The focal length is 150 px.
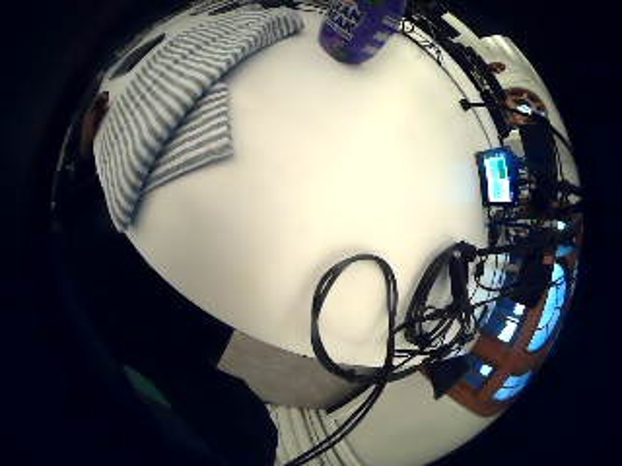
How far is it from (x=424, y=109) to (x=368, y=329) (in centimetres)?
33.5

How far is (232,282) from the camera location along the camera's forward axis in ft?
0.466

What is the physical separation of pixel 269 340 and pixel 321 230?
14.9 centimetres

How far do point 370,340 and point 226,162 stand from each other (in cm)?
27.8

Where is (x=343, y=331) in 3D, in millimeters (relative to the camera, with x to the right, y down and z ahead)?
(32, 123, 144)

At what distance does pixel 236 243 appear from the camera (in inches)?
5.62

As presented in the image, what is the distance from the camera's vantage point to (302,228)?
0.146 metres

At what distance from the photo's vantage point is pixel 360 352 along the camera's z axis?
0.470 ft

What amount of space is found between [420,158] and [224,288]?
0.289m

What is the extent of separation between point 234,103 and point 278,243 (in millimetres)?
197

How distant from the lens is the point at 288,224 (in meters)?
0.146

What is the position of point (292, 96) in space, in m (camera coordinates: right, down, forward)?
(-0.030, -0.166, 0.148)

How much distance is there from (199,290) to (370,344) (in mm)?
225

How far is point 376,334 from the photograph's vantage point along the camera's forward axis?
0.147 metres

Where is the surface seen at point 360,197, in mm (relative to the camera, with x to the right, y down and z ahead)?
(47, -29, 150)

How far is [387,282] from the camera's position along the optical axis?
5.76 inches

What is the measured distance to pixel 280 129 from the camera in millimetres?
147

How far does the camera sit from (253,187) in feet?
0.479
